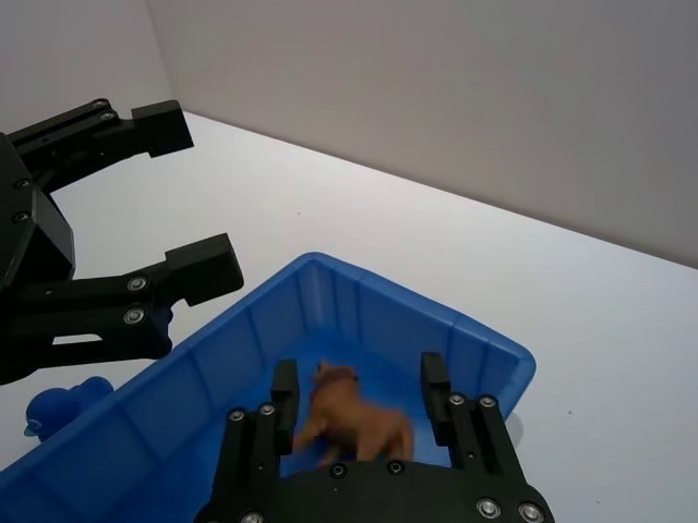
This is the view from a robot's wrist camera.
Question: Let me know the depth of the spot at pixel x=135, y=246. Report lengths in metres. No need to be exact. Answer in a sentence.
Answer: The depth of the spot at pixel x=135, y=246 is 0.48 m.

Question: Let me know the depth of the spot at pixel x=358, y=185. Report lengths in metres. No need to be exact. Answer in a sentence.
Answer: The depth of the spot at pixel x=358, y=185 is 0.55 m.

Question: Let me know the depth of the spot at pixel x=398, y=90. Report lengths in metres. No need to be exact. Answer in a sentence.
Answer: The depth of the spot at pixel x=398, y=90 is 0.51 m.

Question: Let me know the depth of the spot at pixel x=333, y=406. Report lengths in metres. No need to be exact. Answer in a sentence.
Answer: The depth of the spot at pixel x=333, y=406 is 0.26 m.

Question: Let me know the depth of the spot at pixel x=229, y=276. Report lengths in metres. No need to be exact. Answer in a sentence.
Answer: The depth of the spot at pixel x=229, y=276 is 0.13 m.

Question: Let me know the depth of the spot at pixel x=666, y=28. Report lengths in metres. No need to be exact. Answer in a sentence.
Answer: The depth of the spot at pixel x=666, y=28 is 0.33 m.

